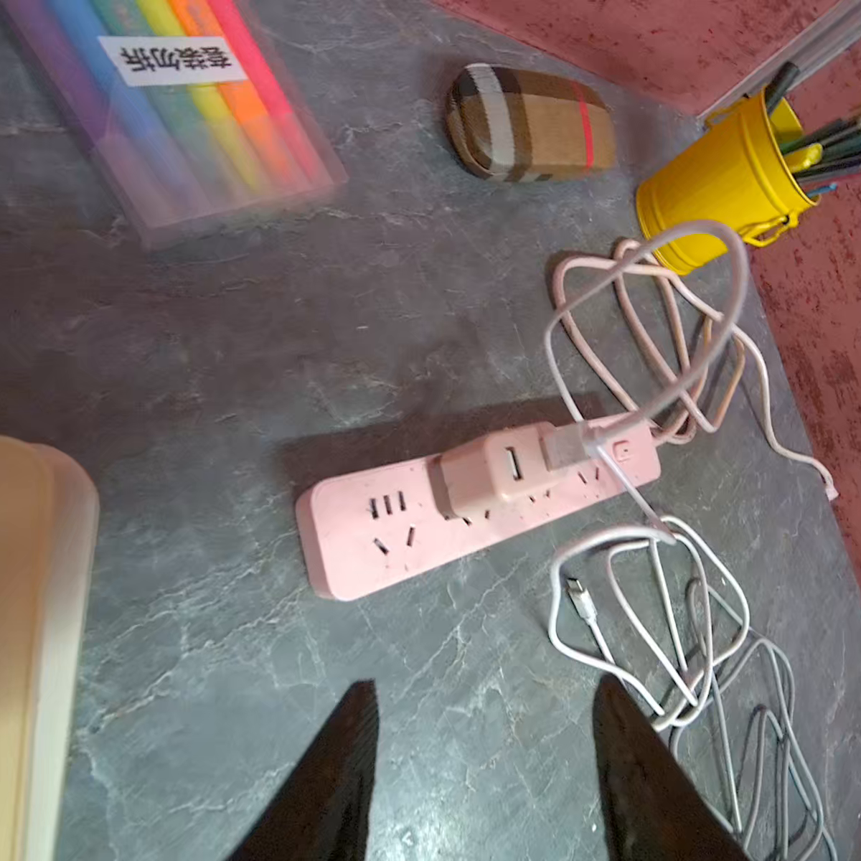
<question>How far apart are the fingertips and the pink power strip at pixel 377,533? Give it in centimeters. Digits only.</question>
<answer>10.7</answer>
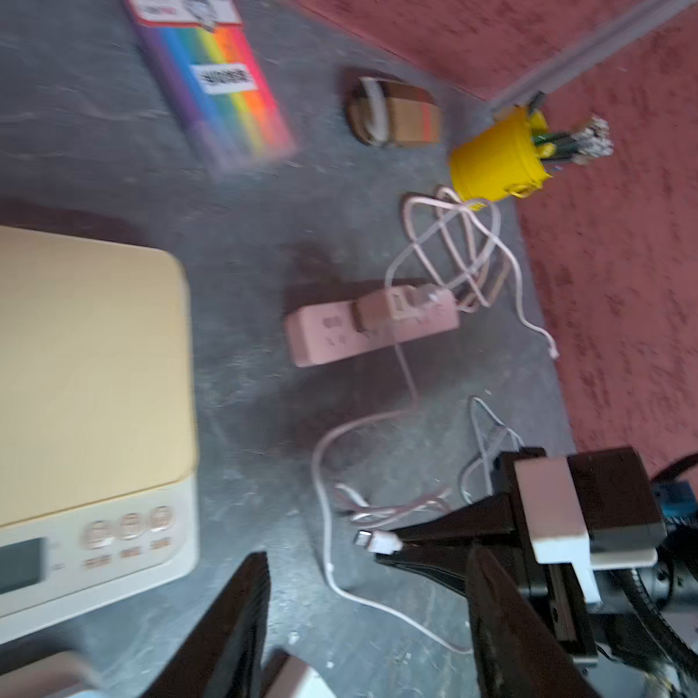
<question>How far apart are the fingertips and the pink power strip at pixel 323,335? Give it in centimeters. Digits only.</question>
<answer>22.9</answer>
